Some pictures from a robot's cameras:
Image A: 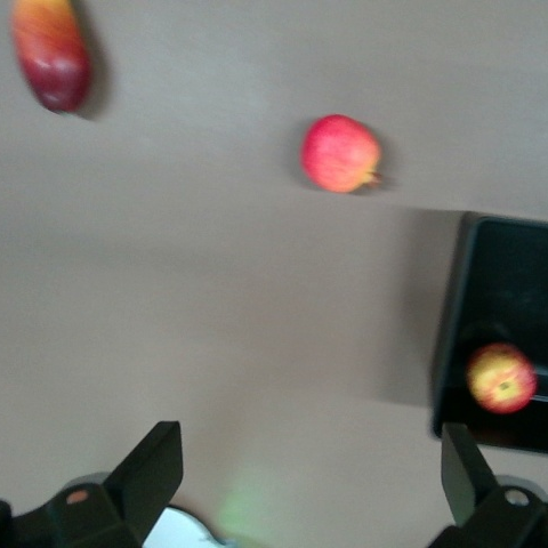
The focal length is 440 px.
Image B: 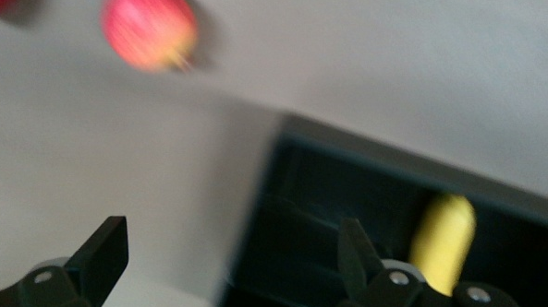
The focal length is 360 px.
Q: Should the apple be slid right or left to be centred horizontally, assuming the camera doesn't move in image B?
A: Right
